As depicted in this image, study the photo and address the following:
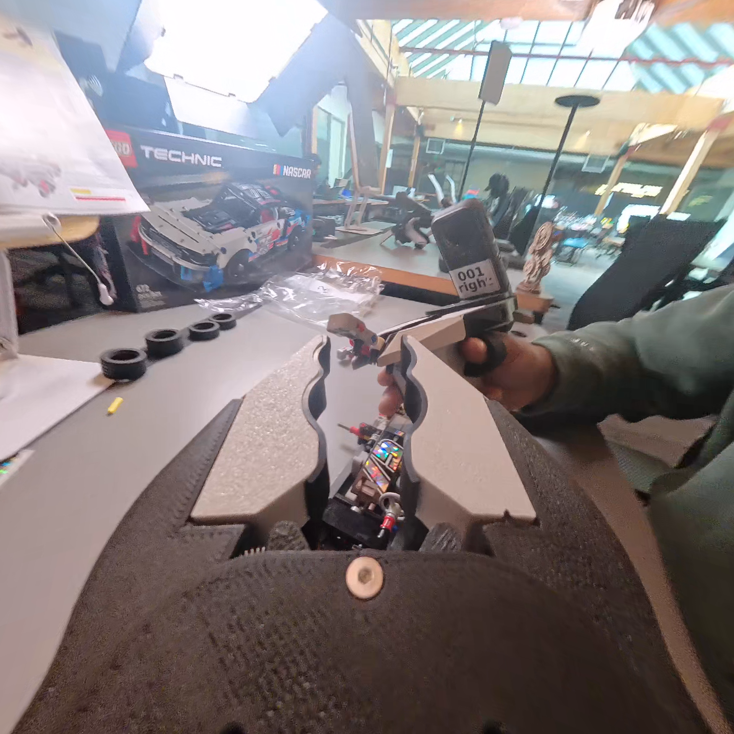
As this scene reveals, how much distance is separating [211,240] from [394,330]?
48.9 centimetres

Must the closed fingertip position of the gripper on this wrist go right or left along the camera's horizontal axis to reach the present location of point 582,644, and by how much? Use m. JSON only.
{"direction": "right", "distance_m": 0.030}

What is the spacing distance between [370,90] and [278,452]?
5.132 feet

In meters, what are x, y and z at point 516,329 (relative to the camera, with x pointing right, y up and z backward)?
(0.326, 0.081, -0.672)

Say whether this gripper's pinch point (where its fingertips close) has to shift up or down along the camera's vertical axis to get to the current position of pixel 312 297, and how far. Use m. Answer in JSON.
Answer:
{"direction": "up", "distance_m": 0.126}

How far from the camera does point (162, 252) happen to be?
0.504m

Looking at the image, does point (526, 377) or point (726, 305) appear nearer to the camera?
point (526, 377)

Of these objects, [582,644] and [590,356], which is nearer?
[582,644]

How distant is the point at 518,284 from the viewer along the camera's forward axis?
2.550 ft

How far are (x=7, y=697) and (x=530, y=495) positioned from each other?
25.3 cm

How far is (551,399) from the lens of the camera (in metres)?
0.315

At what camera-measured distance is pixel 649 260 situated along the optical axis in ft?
3.257

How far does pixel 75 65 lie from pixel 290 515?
60.9cm

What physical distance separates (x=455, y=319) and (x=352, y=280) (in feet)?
1.801

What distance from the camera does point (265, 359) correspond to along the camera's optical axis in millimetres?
437

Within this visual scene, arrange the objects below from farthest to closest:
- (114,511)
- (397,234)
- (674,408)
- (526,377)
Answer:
(397,234) → (674,408) → (526,377) → (114,511)

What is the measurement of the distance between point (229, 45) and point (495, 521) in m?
0.735

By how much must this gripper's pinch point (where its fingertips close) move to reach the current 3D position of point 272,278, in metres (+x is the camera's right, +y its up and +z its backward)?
(-0.203, 0.175, -0.507)

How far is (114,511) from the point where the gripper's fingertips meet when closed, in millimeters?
233

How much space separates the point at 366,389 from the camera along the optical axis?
1.320 feet

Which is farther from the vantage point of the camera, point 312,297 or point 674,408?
point 312,297

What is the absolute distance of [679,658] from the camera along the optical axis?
191 mm

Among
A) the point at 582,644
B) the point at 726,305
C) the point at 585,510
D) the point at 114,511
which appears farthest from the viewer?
the point at 726,305

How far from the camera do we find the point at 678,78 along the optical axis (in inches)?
169.07

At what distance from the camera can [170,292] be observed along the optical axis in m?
0.538

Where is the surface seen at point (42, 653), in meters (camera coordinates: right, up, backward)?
(-0.168, -0.148, -0.159)

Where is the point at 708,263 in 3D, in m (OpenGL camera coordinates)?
(3.520, 1.064, -3.170)
